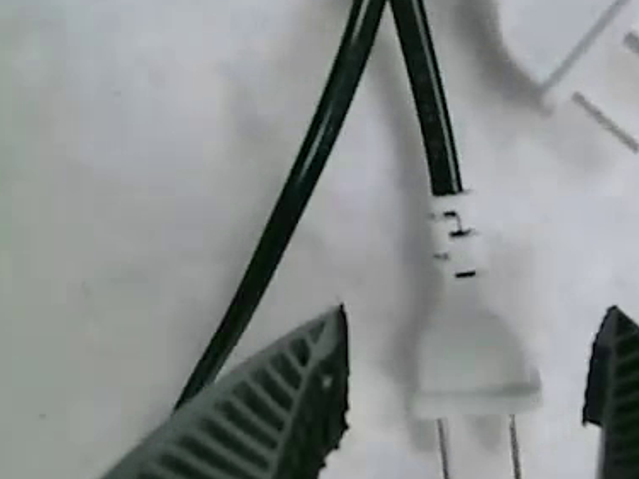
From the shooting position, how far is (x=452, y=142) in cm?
13.8

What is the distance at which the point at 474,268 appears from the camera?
0.147 metres

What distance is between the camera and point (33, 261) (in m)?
0.164

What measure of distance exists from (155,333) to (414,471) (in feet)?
0.202

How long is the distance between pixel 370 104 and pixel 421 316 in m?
0.044

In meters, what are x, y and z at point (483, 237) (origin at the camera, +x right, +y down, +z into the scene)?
(0.032, 0.000, 0.148)

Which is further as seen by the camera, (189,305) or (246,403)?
(189,305)

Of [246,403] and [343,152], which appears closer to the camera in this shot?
[246,403]

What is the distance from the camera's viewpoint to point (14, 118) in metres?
0.157

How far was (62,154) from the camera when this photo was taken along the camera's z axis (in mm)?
157

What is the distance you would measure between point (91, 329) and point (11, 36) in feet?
0.197

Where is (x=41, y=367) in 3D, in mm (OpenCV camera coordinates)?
(-58, 26, 170)

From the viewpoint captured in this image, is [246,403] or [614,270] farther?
[614,270]

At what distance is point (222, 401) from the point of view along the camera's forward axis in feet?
0.346

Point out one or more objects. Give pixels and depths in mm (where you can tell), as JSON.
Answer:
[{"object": "black cord", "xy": [421, 77]}, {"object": "small white two-prong plug", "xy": [476, 374], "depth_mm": 150}]

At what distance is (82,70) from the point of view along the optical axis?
152mm

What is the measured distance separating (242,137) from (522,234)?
5.7cm

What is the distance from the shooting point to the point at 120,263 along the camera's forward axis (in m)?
0.159
